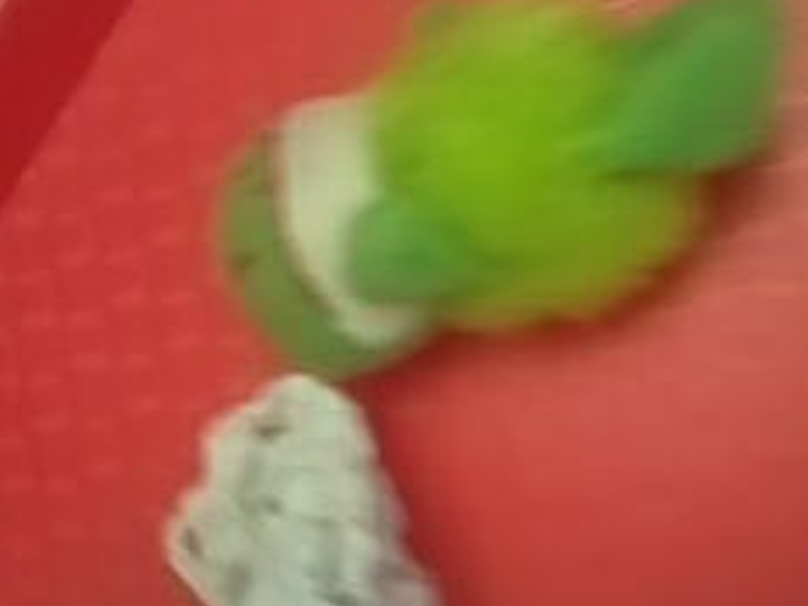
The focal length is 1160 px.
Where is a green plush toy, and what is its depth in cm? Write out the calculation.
Pixel: (505, 183)
Opposite edges: (218, 233), (775, 94)
Span in the image = √((775 − 218)² + (233 − 94)²) = 574 px
Physical span ≈ 6.6 cm
Depth = focal length × physical span ÷ span in the image = 1160 × 6.6 ÷ 574 = 13.3 cm
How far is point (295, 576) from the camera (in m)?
0.13
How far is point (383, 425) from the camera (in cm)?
16.2
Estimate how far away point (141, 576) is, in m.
0.17
